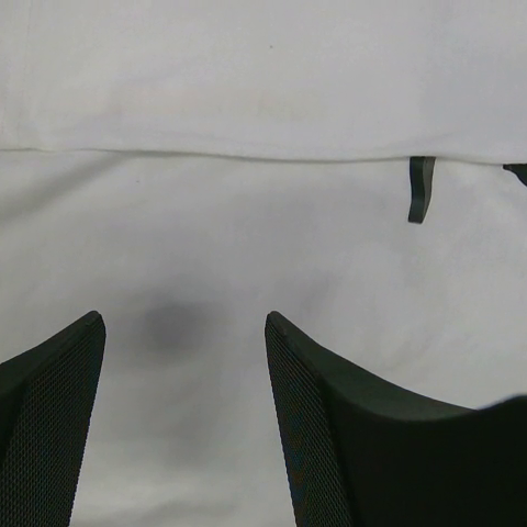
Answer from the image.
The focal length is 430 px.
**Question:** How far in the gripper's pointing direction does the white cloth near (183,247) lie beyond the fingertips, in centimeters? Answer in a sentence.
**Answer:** The forward distance from the fingertips along the approach axis to the white cloth near (183,247) is 4.8 centimetres.

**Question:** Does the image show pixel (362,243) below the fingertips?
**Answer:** No.

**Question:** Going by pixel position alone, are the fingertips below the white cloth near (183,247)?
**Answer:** Yes.

